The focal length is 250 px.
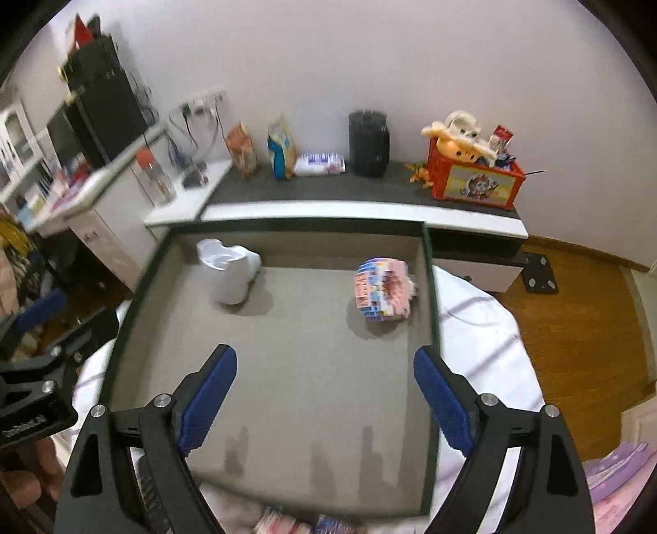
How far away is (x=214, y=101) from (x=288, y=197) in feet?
1.76

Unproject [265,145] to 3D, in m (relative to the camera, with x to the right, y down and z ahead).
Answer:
(-0.246, -0.569, 0.933)

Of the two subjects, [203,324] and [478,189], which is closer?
[203,324]

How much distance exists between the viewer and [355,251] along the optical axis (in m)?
0.25

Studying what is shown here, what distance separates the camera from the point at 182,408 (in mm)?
66

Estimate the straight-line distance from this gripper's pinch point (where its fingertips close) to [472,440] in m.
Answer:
0.09

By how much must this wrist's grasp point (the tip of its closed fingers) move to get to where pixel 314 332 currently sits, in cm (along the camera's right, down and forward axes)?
(-0.9, 0.9, 9.5)

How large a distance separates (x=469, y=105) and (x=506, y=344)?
0.90 metres

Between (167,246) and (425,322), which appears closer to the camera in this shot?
(425,322)

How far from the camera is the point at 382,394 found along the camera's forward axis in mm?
187

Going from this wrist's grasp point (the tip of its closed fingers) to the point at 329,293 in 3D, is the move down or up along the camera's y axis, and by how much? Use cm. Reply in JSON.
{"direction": "up", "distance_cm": 2.5}

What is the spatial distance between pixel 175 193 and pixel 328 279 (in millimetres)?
970

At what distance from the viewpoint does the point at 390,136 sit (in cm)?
83.0

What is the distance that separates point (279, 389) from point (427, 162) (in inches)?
37.78

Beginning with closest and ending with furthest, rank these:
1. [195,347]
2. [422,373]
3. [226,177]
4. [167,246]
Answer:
[422,373] → [195,347] → [167,246] → [226,177]

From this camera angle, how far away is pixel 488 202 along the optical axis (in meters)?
0.73

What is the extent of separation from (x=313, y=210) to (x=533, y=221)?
116.3 centimetres

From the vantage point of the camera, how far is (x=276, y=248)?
0.26 m

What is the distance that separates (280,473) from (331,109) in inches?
39.39

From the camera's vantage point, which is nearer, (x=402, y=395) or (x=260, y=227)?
(x=402, y=395)

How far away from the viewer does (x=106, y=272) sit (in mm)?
1296

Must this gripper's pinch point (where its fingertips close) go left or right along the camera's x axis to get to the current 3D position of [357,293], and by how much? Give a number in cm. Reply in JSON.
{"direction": "right", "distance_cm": 2.6}

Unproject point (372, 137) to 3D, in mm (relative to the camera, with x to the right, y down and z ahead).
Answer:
(156, -464, 715)

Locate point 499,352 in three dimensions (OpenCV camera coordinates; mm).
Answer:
(163, 66, 188)

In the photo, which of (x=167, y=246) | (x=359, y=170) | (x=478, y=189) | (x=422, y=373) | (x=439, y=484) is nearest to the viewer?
(x=422, y=373)

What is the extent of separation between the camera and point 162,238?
244 millimetres

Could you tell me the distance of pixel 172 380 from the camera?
207 mm
